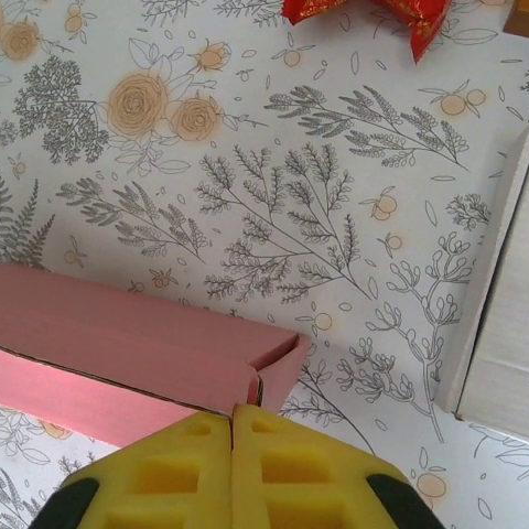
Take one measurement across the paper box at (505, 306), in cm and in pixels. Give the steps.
Actual span: about 11.7 cm
Opposite edges: (505, 169), (505, 432)
Apparent span = 432 - 169 = 263 px
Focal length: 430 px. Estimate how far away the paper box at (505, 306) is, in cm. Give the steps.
Depth = focal length * actual span / apparent span = 430 * 11.7 / 263 = 19.1 cm
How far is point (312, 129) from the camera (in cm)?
23.7
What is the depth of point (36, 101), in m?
0.289
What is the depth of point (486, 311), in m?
0.183
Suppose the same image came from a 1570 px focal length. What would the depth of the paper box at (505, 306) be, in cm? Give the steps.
Depth = focal length * actual span / apparent span = 1570 * 11.7 / 263 = 69.8 cm
